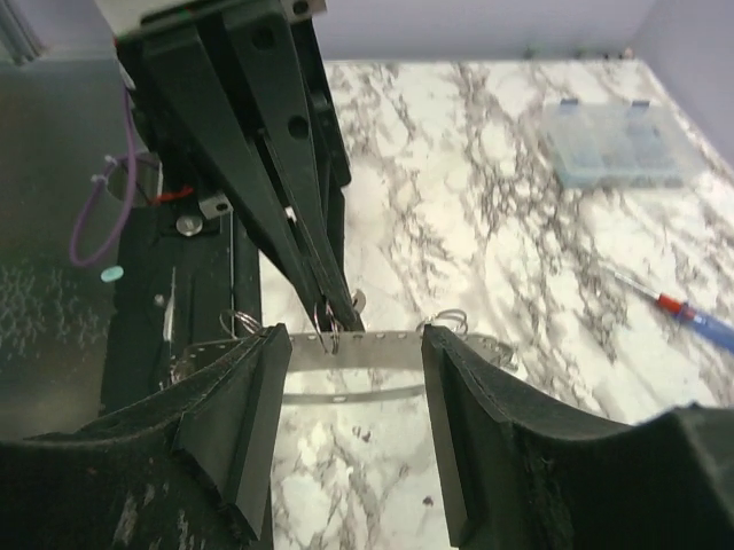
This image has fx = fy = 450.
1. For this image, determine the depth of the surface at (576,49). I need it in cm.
roughly 85 cm
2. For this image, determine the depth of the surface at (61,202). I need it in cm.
roughly 54 cm
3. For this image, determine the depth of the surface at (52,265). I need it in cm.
roughly 50 cm
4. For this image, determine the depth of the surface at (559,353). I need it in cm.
roughly 49 cm
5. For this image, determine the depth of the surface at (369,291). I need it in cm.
roughly 52 cm
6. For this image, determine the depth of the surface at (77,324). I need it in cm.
roughly 46 cm
